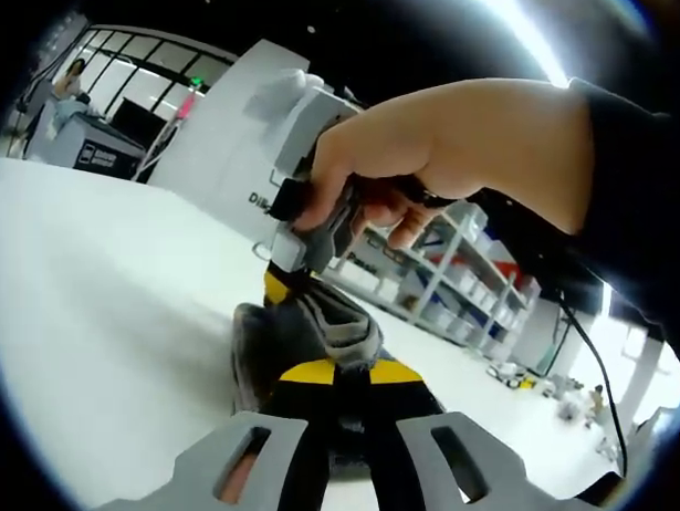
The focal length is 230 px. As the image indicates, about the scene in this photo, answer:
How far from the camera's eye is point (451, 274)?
283.9 centimetres

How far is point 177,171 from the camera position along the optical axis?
1883 millimetres

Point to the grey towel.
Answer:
(307, 327)

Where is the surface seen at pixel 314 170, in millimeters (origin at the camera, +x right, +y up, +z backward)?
(-15, 48, -128)

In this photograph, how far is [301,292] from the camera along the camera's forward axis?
0.164 meters

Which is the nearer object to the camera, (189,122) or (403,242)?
(403,242)

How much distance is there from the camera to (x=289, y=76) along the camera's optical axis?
0.384 feet

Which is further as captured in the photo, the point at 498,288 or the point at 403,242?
the point at 498,288

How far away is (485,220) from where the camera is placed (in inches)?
104.59

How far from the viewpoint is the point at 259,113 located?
12.7 cm

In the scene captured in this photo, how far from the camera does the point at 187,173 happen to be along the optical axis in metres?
1.937

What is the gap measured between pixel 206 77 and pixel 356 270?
345.7cm

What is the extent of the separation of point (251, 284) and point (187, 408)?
0.298m

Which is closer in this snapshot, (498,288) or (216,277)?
(216,277)

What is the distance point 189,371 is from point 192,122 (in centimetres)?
265.2

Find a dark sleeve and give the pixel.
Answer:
[636, 211]

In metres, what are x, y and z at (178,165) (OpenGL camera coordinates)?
(-1.673, 0.924, -1.869)

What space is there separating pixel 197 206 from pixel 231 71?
157.4 centimetres

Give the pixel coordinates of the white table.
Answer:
(100, 300)

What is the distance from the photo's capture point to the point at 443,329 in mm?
2816
